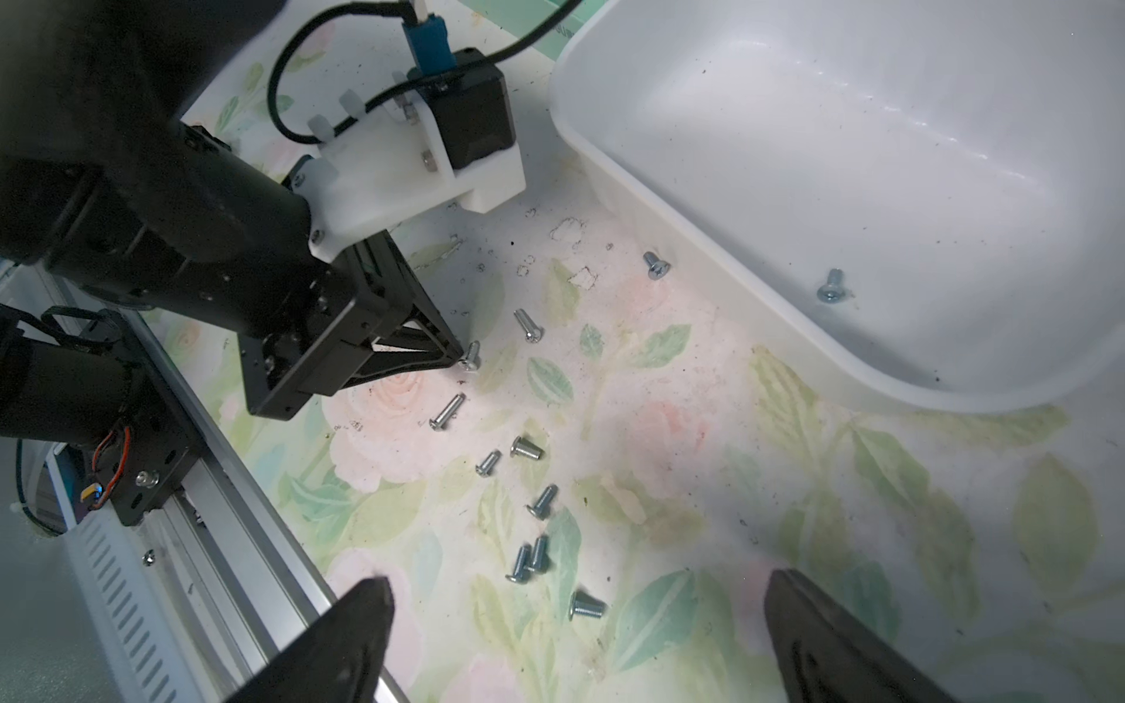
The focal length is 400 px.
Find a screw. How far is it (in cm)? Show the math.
Location: (439, 420)
Endpoints: (432, 428), (465, 396)
Size in the image = sqrt((465 - 432)^2 + (428 - 396)^2) = 46 px
Physical size: about 2.6 cm
Depth = focal length * physical size / size in the image = 400 * 2.6 / 46 = 22.6 cm
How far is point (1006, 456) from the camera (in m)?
0.169
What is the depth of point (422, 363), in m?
0.227
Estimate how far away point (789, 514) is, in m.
0.184
